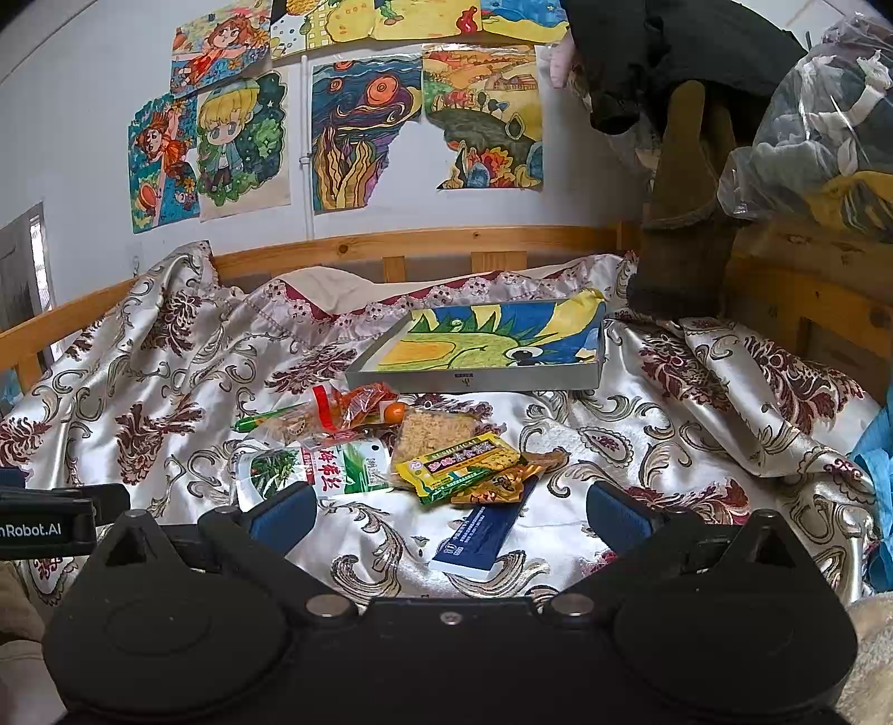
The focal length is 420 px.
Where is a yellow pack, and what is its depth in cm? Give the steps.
Location: (438, 474)
Endpoints: (412, 484), (513, 448)
Size in pixels = sqrt((513 - 412)^2 + (484 - 448)^2) = 107 px
Real size ≈ 10.0 cm
Distance = focal length * real size / size in pixels = 420 * 10.0 / 107 = 39.3 cm
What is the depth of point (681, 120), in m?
0.407
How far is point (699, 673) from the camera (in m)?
0.036
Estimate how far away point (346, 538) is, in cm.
29.6
